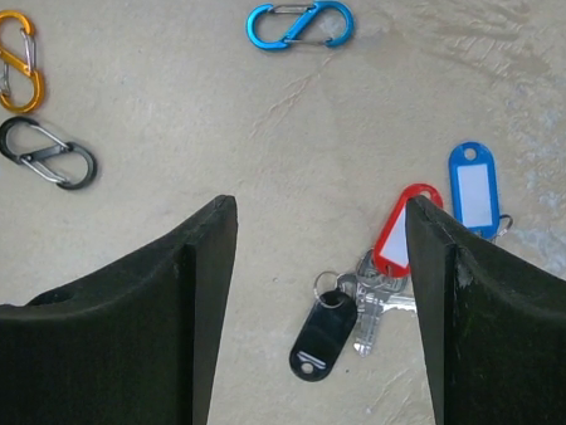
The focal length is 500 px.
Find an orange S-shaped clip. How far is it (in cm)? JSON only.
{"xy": [27, 67], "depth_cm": 24.3}
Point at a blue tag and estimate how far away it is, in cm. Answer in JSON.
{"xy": [473, 180], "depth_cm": 24.2}
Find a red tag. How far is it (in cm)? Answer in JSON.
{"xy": [389, 254], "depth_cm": 24.0}
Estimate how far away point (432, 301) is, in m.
0.115
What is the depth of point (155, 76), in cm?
24.6
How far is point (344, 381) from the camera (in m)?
0.246
